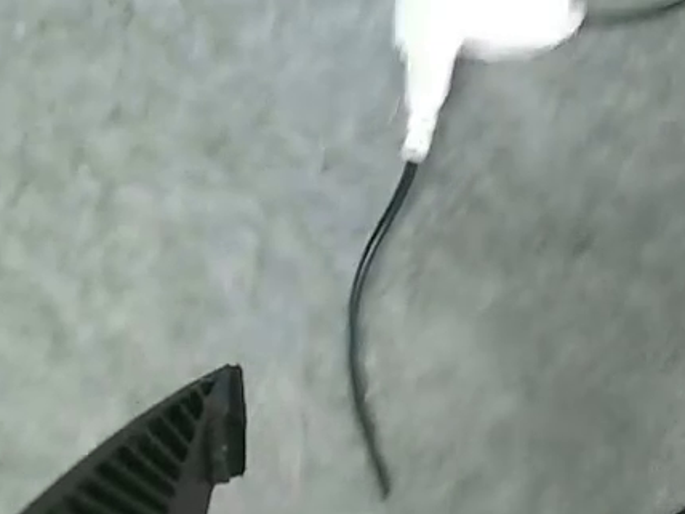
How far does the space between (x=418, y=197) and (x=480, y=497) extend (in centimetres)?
11.2

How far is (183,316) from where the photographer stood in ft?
0.788

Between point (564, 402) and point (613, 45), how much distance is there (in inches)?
4.93

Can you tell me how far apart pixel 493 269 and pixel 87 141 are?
0.470 feet

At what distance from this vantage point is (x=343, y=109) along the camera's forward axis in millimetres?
241

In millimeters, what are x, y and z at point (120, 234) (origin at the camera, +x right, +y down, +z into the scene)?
(-73, -7, 234)

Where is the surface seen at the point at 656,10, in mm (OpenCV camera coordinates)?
(106, -83, 253)

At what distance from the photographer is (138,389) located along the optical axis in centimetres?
24.1

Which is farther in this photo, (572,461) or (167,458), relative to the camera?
(572,461)

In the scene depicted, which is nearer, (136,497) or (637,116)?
(136,497)

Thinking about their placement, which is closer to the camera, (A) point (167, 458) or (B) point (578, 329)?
(A) point (167, 458)

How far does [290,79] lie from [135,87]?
0.164ft

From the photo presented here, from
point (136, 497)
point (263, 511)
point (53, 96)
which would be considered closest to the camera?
point (136, 497)

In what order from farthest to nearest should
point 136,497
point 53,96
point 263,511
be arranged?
point 263,511, point 53,96, point 136,497

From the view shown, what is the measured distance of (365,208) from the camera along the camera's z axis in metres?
0.245

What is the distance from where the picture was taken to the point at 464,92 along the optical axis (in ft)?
0.808

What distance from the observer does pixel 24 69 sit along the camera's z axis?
22.5 cm

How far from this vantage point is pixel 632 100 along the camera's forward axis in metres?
0.255

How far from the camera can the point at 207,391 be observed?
118 mm

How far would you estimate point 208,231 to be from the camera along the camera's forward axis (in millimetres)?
238

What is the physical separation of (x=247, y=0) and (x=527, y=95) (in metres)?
0.098

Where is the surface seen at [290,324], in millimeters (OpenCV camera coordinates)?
(-18, 23, 246)

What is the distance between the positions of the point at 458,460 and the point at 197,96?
0.156m
